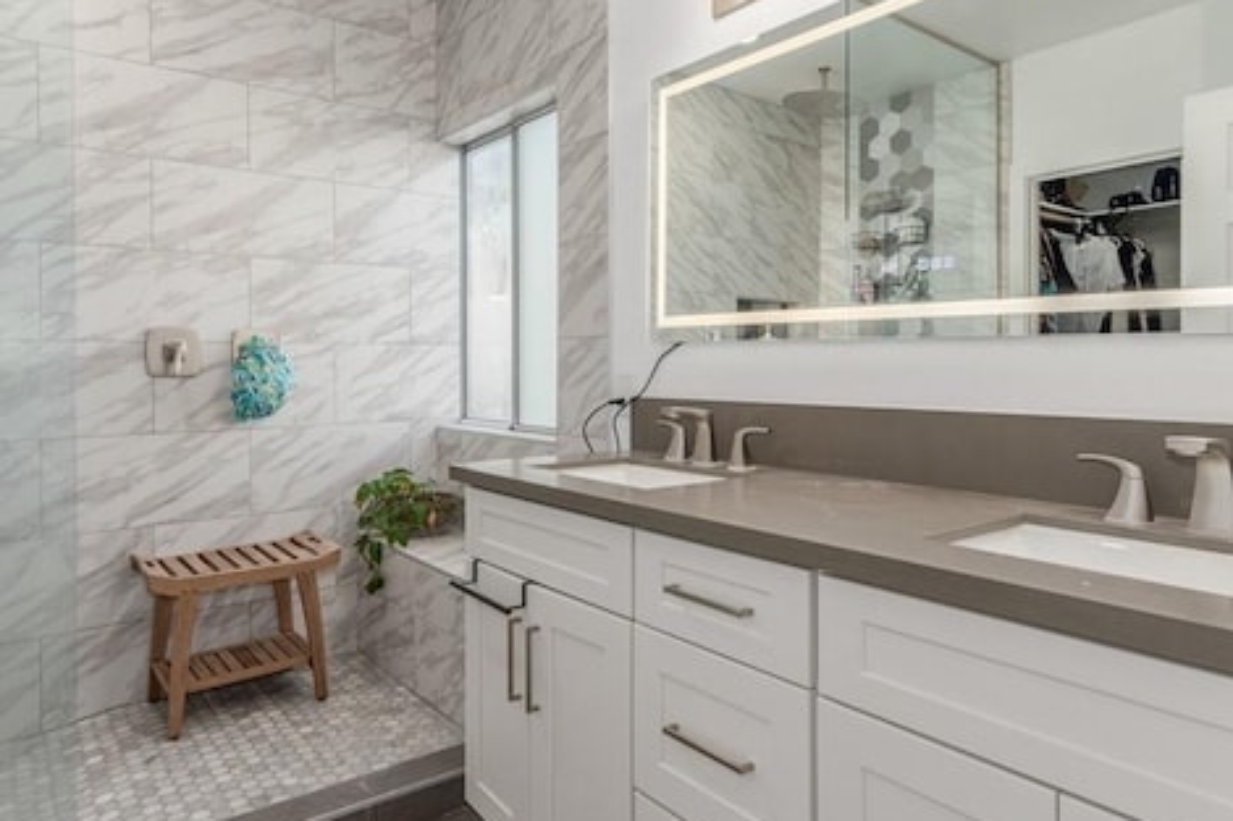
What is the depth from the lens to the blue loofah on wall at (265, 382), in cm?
269.9
